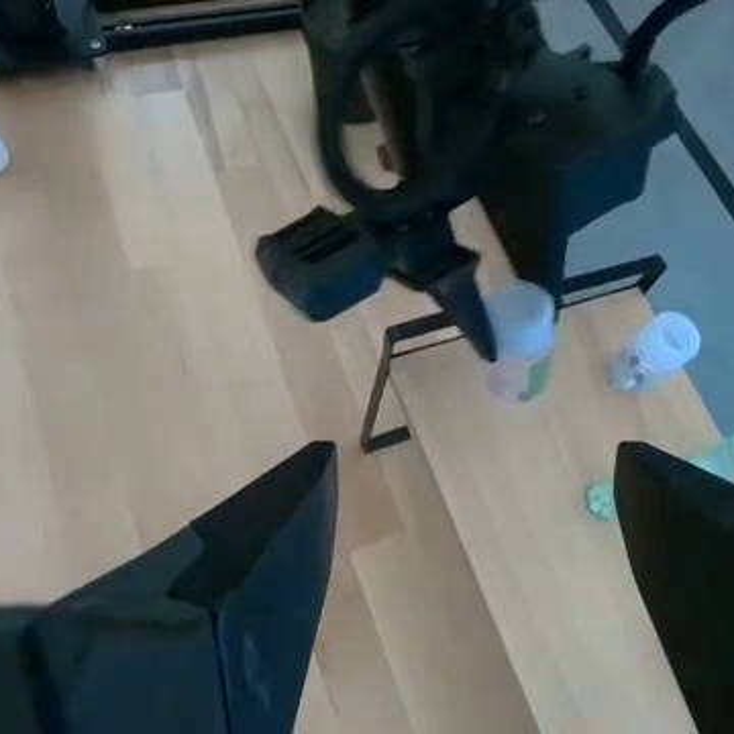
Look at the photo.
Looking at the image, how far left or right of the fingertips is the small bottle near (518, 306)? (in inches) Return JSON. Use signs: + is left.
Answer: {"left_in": -1.6}
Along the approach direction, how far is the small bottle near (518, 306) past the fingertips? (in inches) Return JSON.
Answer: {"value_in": 7.7}
